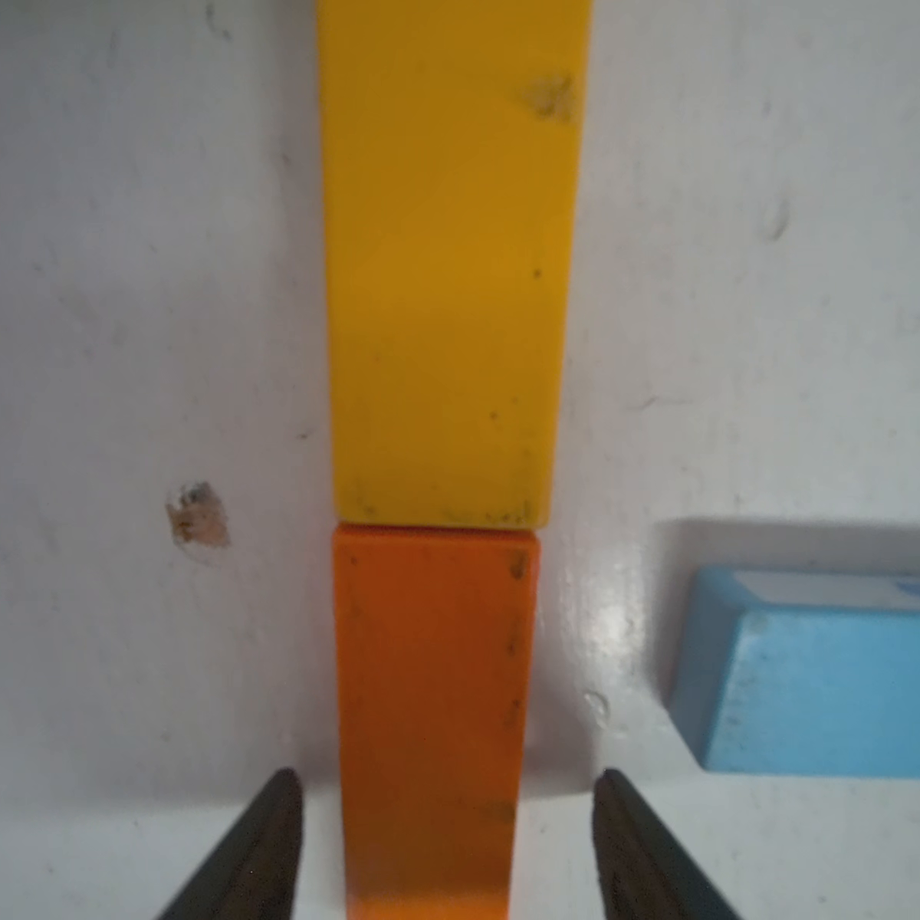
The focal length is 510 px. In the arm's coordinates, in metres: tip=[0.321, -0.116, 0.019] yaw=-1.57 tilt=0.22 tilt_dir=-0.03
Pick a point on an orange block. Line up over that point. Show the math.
Orange block: pixel (432, 678)
Where the gripper would land: (426, 783)
Gap right in the picture ≈ 0.001 m
Gap up in the picture ≈ 0.030 m
Picture right, in the arm's axes = (cos(yaw), sin(yaw)) = (cos(-1.57), sin(-1.57)) = (0.001, -1.000)
Picture up, in the arm's axes = (-sin(yaw), cos(yaw)) = (1.000, 0.001)
Move = gap right * picture right + gap up * picture up = 0.001 * (0.001, -1.000) + 0.030 * (1.000, 0.001) = (0.030, -0.001) m
Goal = tip + move = (0.321, -0.116) + (0.030, -0.001) = (0.351, -0.117) m
Distance to move = sqrt(0.030^2 + (-0.001)^2) = 0.030 m
Lined up to begin with (within 0.02 m)? 0.030 >= 0.02, so no
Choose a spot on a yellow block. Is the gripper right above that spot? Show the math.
Yellow block: pixel (445, 261)
Where the gripper would land: (426, 783)
Gap right in the picture ≈ 0.003 m
Gap up in the picture ≈ 0.082 m
Picture right, in the arm's axes = (cos(yaw), sin(yaw)) = (cos(-1.57), sin(-1.57)) = (0.001, -1.000)
Picture up, in the arm's axes = (-sin(yaw), cos(yaw)) = (1.000, 0.001)
Move = gap right * picture right + gap up * picture up = 0.003 * (0.001, -1.000) + 0.082 * (1.000, 0.001) = (0.082, -0.003) m
Goal = tip + move = (0.321, -0.116) + (0.082, -0.003) = (0.403, -0.119) m
Distance to move = sqrt(0.082^2 + (-0.003)^2) = 0.082 m
Lined up (within 0.02 m)? 0.082 >= 0.02, so no
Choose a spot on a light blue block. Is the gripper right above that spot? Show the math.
Light blue block: pixel (904, 684)
Where the gripper would land: (426, 783)
Gap right in the picture ≈ 0.072 m
Gap up in the picture ≈ 0.028 m
Picture right, in the arm's axes = (cos(yaw), sin(yaw)) = (cos(-1.57), sin(-1.57)) = (0.001, -1.000)
Picture up, in the arm's axes = (-sin(yaw), cos(yaw)) = (1.000, 0.001)
Move = gap right * picture right + gap up * picture up = 0.072 * (0.001, -1.000) + 0.028 * (1.000, 0.001) = (0.028, -0.072) m
Goal = tip + move = (0.321, -0.116) + (0.028, -0.072) = (0.349, -0.188) m
Distance to move = sqrt(0.028^2 + (-0.072)^2) = 0.077 m
Lined up (within 0.02 m)? 0.077 >= 0.02, so no
